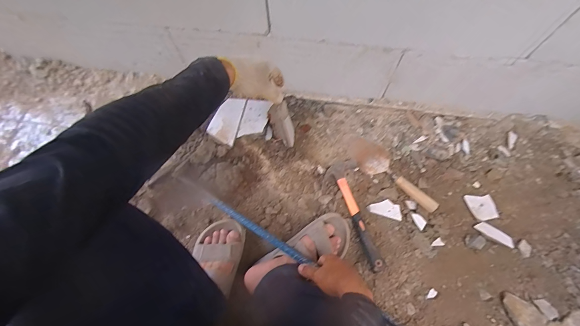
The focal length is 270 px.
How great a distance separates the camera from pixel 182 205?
0.737 m

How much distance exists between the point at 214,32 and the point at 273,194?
1.472 feet

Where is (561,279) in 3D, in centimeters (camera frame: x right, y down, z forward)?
(65.8, 28.2, 64.5)

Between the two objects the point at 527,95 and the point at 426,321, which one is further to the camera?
the point at 527,95

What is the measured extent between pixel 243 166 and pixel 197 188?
0.466 ft

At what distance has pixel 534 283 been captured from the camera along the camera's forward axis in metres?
0.649

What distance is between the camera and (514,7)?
524 mm

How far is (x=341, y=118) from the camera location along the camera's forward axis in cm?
83.3

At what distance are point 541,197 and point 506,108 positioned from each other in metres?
0.262

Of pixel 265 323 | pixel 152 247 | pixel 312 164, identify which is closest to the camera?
pixel 152 247

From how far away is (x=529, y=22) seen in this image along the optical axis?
1.783 ft

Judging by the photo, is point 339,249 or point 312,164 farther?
point 312,164

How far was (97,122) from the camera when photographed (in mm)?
299

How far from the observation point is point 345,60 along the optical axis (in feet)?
2.333

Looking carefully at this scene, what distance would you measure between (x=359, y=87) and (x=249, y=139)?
356mm

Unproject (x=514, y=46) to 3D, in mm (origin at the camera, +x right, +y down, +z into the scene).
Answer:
(504, -261, 598)

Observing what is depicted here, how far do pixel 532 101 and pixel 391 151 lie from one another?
15.51 inches

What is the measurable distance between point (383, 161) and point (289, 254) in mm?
356

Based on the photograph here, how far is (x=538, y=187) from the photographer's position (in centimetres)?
73.8

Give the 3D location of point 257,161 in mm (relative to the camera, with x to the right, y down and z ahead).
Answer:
(-92, -3, 775)

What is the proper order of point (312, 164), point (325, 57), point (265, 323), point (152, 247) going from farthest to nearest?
point (312, 164) → point (325, 57) → point (265, 323) → point (152, 247)

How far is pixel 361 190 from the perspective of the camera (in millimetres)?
745

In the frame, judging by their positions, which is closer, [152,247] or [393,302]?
[152,247]
